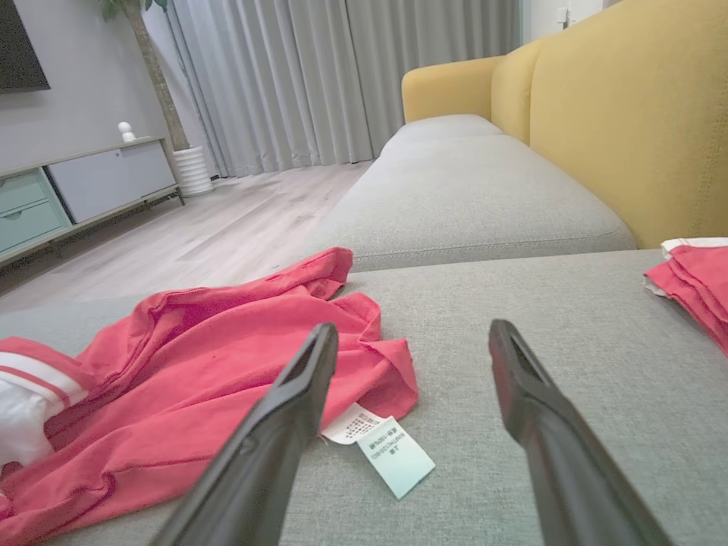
Find the depth of the yellow backrest at (718, 114). Measure in inches. -> approximately 15.5 inches
What depth would a depth sensor at the camera report for pixel (32, 79)? Measure in inches. -> approximately 90.0 inches
Of pixel (214, 225) and pixel (513, 141), which one is farther from the camera? -> pixel (214, 225)
Does pixel (419, 83) fall at a range of less than 190 inches from the camera? Reply YES or NO. -> YES
